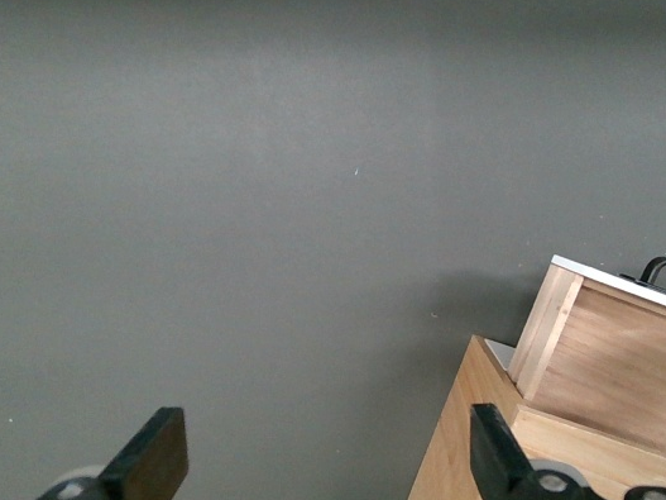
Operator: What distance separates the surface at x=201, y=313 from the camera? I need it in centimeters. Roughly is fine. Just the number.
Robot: 65
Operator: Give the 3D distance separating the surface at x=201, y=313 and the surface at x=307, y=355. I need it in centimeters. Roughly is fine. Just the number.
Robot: 15
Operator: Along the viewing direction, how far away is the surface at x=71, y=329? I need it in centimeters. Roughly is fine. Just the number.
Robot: 67
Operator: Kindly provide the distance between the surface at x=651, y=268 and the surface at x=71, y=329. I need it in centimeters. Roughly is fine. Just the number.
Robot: 69
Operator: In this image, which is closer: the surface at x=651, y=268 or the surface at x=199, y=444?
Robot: surface at x=651, y=268
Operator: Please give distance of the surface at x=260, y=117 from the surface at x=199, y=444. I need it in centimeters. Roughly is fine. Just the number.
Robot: 44
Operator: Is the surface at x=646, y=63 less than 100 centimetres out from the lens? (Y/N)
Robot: Y.
